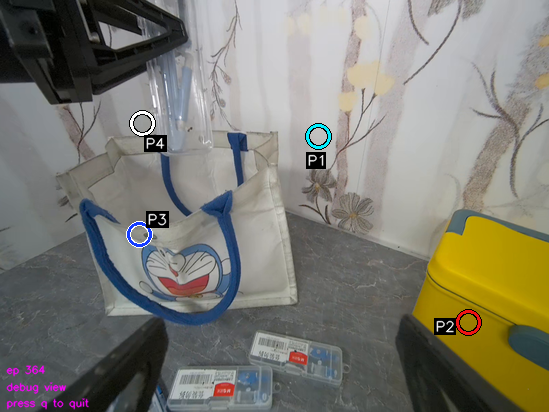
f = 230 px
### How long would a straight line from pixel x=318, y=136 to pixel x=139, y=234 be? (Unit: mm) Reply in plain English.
The distance is about 417 millimeters.

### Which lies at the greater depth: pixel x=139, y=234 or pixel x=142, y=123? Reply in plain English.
Pixel x=142, y=123 lies farther out.

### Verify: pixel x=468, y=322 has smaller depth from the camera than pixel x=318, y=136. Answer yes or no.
yes

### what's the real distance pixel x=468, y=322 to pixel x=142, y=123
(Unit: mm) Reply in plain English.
Looks like 837 millimeters.

